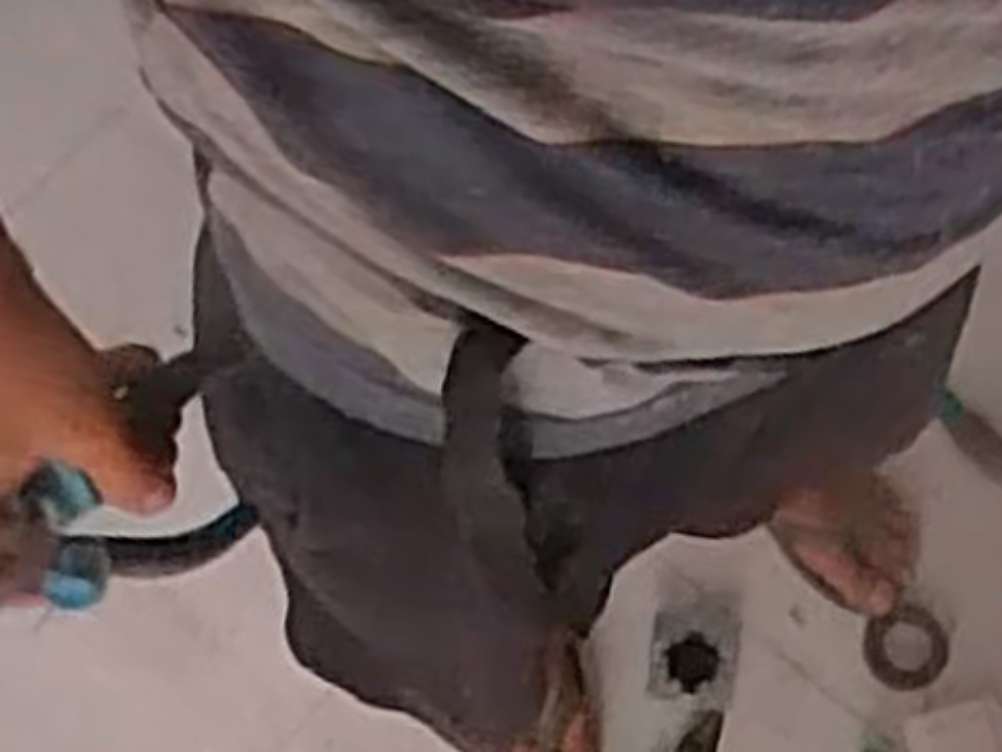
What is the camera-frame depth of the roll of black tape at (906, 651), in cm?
129.4
